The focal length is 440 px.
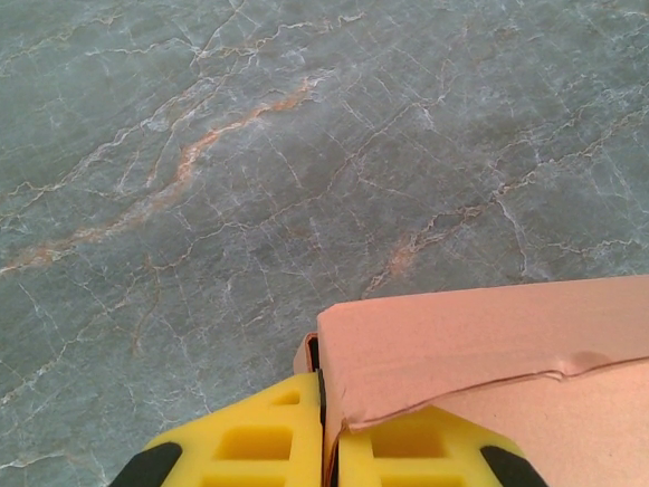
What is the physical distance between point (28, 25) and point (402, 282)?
0.235 m

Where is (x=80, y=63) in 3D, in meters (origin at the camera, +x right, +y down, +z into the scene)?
(-0.126, -0.094, 0.224)

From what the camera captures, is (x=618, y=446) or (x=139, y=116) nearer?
(x=618, y=446)

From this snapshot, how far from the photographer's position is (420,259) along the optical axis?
0.211 meters

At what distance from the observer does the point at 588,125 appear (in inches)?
9.46

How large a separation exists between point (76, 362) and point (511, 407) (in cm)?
17.3

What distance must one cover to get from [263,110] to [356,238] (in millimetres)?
83

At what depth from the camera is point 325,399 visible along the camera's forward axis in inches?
3.08

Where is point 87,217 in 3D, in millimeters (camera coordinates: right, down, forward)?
(-110, -12, 203)

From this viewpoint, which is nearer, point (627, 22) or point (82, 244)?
point (82, 244)

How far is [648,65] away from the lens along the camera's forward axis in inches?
10.07

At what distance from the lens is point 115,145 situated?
0.700ft

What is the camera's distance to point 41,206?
20.2cm

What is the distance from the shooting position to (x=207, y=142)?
0.715ft

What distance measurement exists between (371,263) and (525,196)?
9.0 centimetres

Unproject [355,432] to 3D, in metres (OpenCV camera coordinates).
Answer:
(0.005, 0.029, 0.068)

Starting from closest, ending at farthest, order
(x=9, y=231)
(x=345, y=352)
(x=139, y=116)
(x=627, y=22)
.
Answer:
(x=345, y=352)
(x=9, y=231)
(x=139, y=116)
(x=627, y=22)

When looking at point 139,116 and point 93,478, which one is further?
point 139,116

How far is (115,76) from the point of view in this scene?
0.223 meters

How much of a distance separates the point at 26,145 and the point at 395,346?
213 millimetres

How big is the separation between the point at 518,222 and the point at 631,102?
10.8 centimetres

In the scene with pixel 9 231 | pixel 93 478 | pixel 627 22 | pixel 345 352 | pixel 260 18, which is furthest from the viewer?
pixel 627 22

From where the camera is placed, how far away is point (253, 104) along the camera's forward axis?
22.6 centimetres
